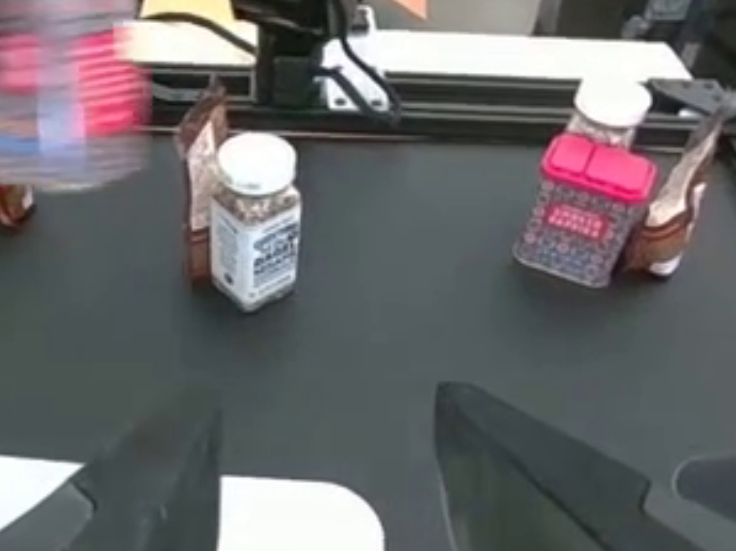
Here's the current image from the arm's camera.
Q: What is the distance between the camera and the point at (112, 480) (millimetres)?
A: 71mm
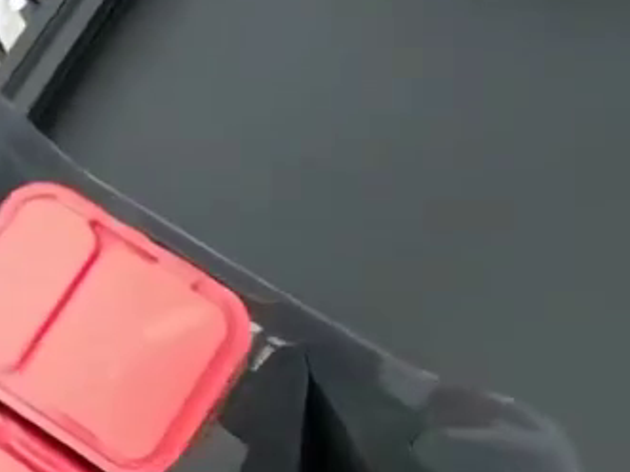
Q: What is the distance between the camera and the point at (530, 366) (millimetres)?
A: 223mm
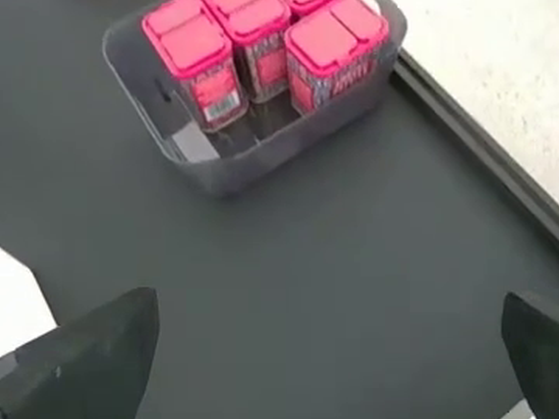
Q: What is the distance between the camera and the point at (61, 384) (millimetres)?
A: 68mm
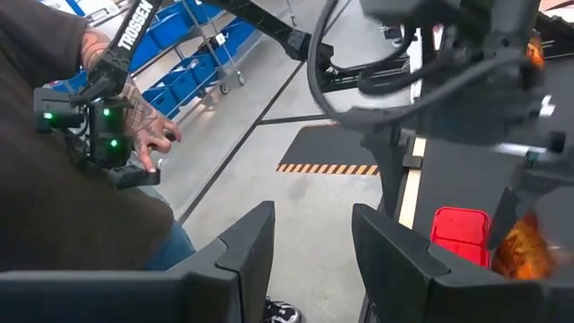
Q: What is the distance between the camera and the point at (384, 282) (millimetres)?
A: 79mm
